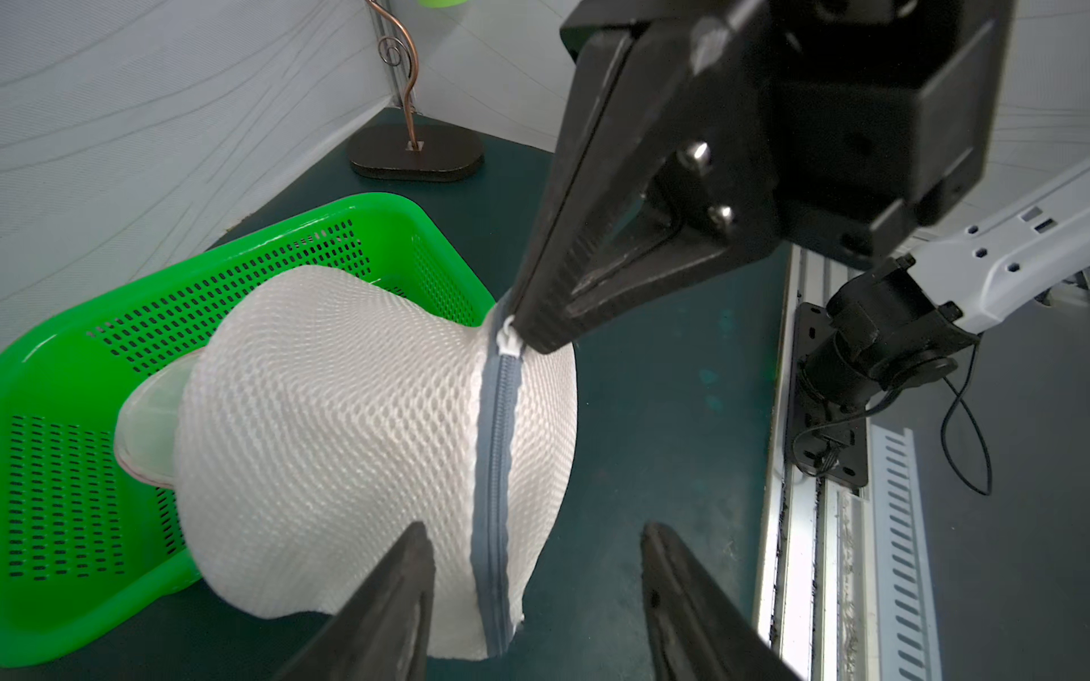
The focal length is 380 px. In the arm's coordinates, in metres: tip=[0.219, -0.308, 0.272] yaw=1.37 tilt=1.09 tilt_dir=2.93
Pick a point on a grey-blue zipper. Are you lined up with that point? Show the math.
Grey-blue zipper: pixel (498, 472)
Where the gripper would land if it went straight down: (537, 558)
Offset right in the image ~ -0.010 m
Offset up in the image ~ 0.015 m
Image right, in the arm's axes = (cos(yaw), sin(yaw)) = (cos(1.37), sin(1.37)) = (0.199, 0.980)
Image up, in the arm's axes = (-sin(yaw), cos(yaw)) = (-0.980, 0.199)
Move = offset right * image right + offset up * image up = -0.010 * (0.199, 0.980) + 0.015 * (-0.980, 0.199) = (-0.017, -0.007) m
New position = tip + move = (0.219, -0.308) + (-0.017, -0.007) = (0.202, -0.315) m
Length of the move = sqrt((-0.017)**2 + (-0.007)**2) = 0.018 m
Lined up (within 0.02 m)? 0.018 < 0.02, so yes
